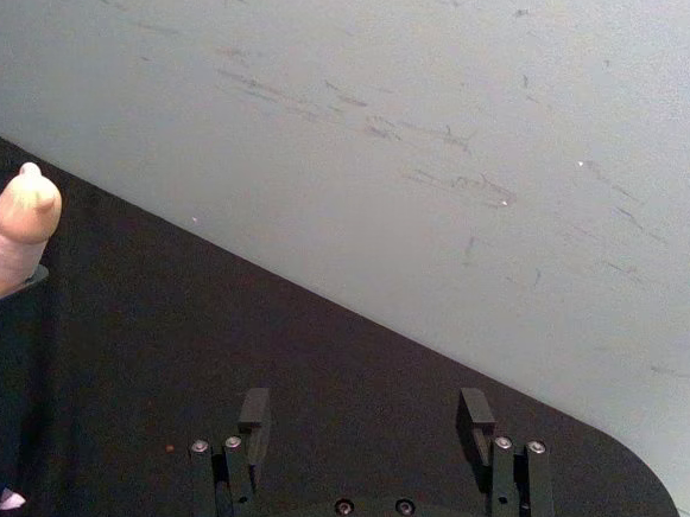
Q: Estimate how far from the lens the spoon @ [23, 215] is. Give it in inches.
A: 5.4 inches.
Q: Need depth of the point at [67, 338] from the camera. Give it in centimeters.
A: 29.7 centimeters.
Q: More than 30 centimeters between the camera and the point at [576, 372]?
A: Yep.
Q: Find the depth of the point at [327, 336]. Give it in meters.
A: 0.398 meters.
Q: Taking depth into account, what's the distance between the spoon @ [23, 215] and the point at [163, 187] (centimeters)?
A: 34.3 centimeters.
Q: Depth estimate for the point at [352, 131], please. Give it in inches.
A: 15.5 inches.
